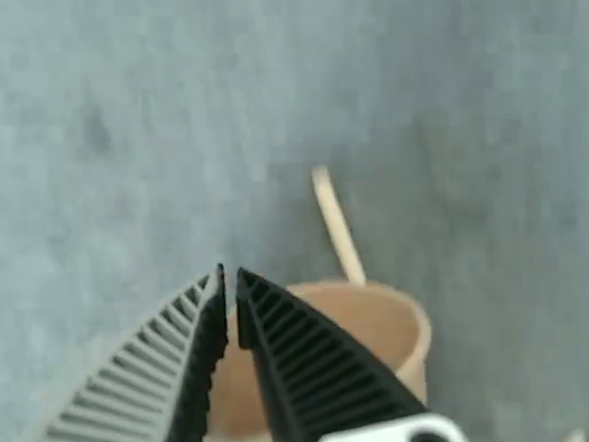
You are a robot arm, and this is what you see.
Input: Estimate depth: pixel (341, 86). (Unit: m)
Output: 0.173 m.
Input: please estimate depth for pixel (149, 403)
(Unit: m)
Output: Maybe 0.088 m.
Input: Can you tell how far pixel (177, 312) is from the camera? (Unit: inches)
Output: Around 4.5 in.
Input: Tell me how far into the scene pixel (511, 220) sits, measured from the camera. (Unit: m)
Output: About 0.179 m from the camera.
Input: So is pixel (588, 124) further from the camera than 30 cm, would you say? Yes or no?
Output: No.
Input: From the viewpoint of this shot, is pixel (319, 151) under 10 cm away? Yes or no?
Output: No.
